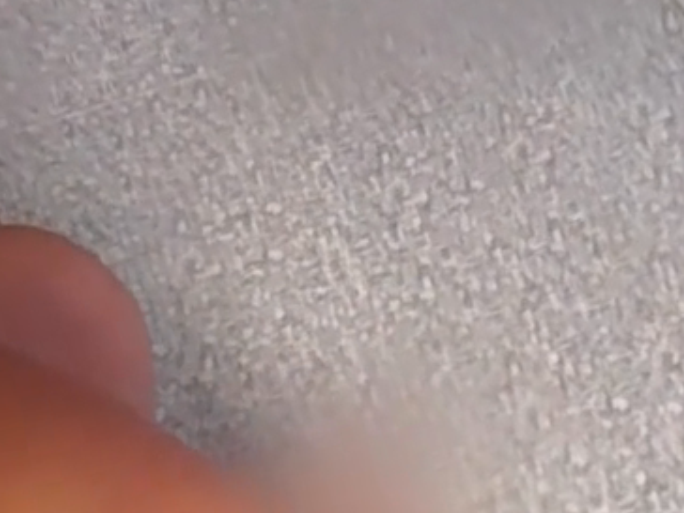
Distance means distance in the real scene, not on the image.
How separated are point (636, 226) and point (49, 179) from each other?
1.455 feet

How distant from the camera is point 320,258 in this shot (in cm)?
76.5

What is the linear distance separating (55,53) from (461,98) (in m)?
0.33

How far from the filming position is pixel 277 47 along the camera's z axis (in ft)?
2.88

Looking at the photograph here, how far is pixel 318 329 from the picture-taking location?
2.430 ft

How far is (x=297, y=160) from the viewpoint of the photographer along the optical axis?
2.651 feet

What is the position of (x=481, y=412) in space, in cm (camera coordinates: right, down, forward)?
(9.1, 10.4, 72.7)

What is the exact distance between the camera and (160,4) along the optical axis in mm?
876

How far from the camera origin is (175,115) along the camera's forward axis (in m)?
0.82

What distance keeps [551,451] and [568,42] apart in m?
0.37

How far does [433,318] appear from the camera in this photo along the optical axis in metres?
0.75

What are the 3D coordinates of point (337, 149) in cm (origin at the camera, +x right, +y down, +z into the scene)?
(-0.6, -8.4, 81.7)

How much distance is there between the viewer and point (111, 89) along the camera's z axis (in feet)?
2.69

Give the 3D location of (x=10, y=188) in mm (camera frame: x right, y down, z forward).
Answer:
(-250, -51, 766)

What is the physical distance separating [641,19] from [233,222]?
41.5 centimetres

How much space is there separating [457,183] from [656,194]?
0.509 ft

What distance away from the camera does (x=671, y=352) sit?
765 mm
